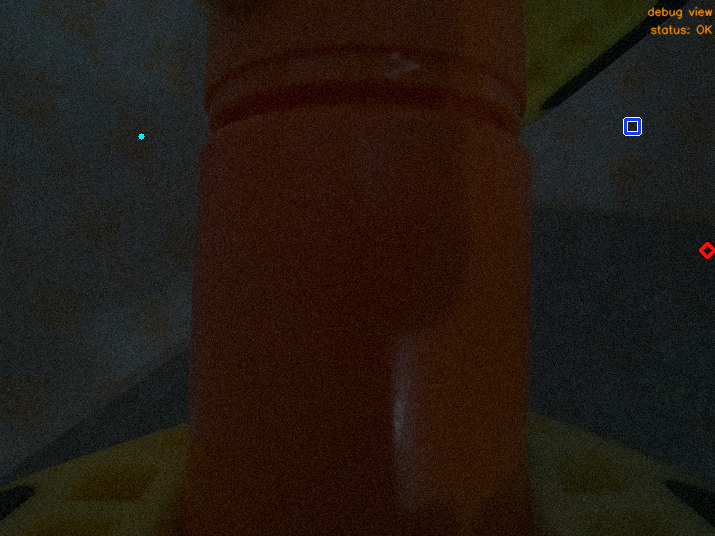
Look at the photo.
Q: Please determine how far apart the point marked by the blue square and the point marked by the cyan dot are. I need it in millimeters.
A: In the real scene, the point marked by the blue square and the point marked by the cyan dot are separated by 578 millimeters, point to point.
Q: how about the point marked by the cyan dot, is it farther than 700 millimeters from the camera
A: no
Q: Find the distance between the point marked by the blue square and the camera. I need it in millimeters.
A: The z-distance from the camera to the point marked by the blue square is 538 millimeters.
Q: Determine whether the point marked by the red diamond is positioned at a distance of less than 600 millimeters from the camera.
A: yes
